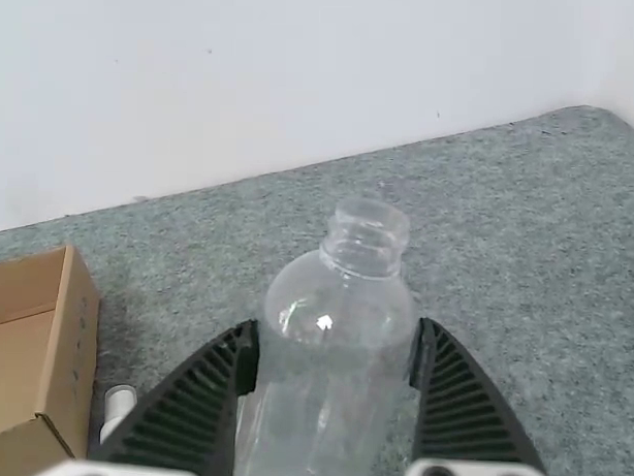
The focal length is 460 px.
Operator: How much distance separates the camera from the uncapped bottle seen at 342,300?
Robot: 0.123 m
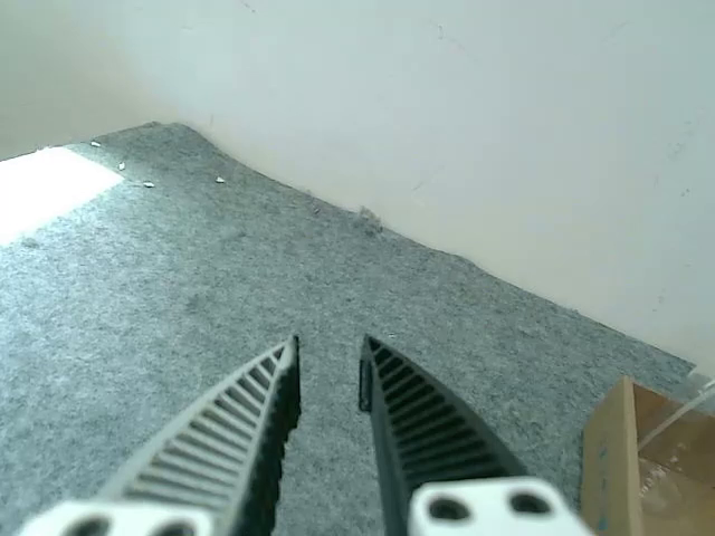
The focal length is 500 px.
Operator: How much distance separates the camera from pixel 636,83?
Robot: 0.368 m
